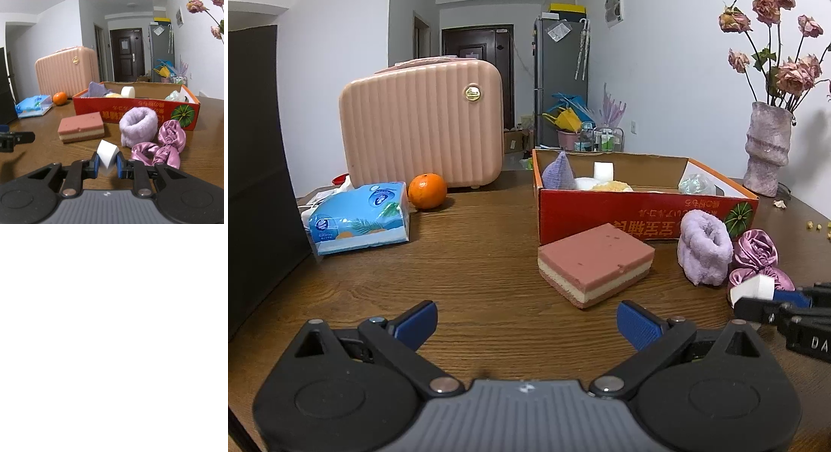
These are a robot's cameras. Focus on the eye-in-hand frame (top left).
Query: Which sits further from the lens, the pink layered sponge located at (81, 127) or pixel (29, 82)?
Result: pixel (29, 82)
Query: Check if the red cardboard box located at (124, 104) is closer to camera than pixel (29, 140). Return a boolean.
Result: false
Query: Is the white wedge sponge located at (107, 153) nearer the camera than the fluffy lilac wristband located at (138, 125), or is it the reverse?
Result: the white wedge sponge
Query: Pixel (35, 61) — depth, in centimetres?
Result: 286.4cm
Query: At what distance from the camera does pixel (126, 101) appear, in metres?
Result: 0.291m
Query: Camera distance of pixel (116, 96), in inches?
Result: 13.6in
